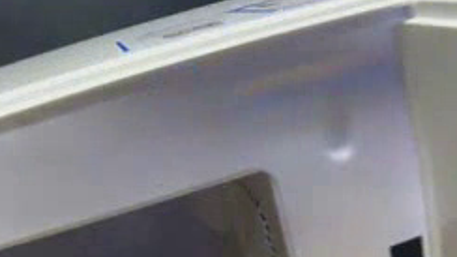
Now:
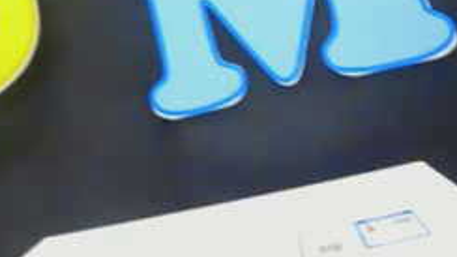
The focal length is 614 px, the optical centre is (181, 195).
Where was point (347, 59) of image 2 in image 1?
out of view
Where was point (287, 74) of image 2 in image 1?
out of view
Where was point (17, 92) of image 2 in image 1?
out of view
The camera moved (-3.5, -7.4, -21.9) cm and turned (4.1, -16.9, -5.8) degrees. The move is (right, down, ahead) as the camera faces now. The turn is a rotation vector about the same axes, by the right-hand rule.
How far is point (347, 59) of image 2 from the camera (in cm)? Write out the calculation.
Same point in image 1: out of view, so can't triangulate
Depth by eye ≈ 61.8 cm
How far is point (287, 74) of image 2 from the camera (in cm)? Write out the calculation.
Same point in image 1: out of view, so can't triangulate
Depth by eye ≈ 64.0 cm
